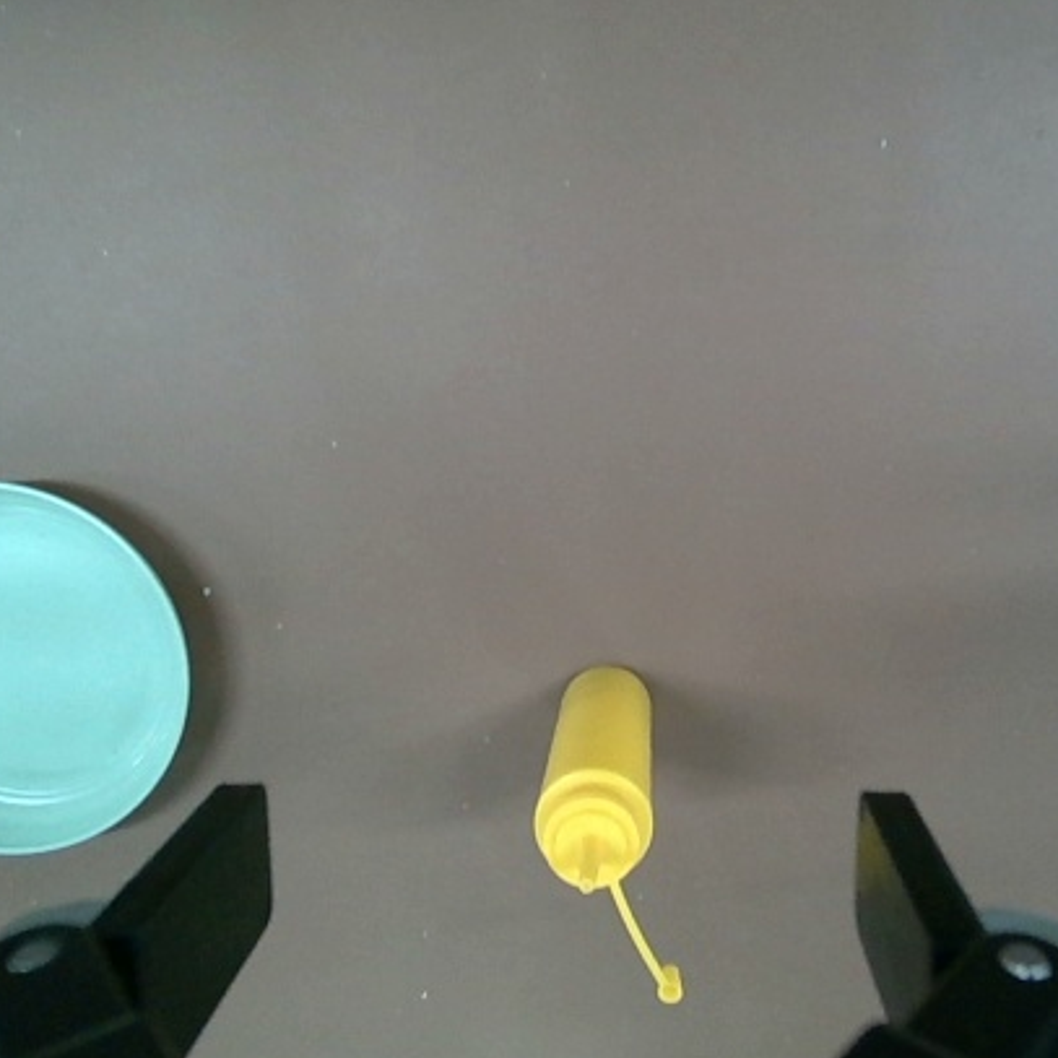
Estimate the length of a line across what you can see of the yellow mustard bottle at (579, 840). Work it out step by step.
True size ≈ 4.7 cm
Endpoints: (538, 845), (654, 832)
Size in the image = sqrt((654 - 538)^2 + (845 - 832)^2) = 117 px
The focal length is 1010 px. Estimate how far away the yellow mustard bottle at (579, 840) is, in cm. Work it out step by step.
Depth = focal length * true size / size in the image = 1010 * 4.7 / 117 = 40.6 cm
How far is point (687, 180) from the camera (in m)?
0.503
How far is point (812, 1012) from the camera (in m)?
0.561
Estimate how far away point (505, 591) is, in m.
0.531
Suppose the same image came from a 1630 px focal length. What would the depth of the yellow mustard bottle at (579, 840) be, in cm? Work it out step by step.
Depth = focal length * true size / size in the image = 1630 * 4.7 / 117 = 65.5 cm
